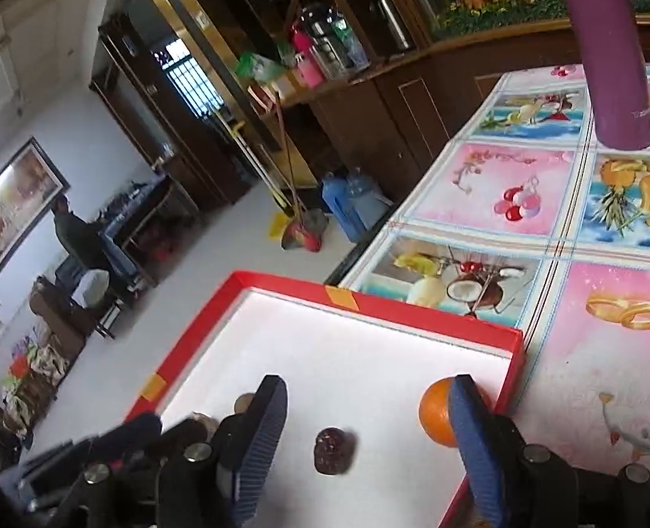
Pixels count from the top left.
In terms of distance to the camera, between the spot at (264, 73) and the spot at (558, 110) the larger belongs to the spot at (264, 73).
As the crow flies, the spot at (607, 273) to the spot at (111, 66) is 464 centimeters.
The distance from the camera to the spot at (111, 66) is 317 centimeters.
Comparing the spot at (489, 426) with the spot at (86, 342), the nearer to the camera is the spot at (489, 426).
The distance between the lens and the spot at (607, 273) is 17 centimeters.
The spot at (243, 255) lies at roughly 253 centimeters from the camera.
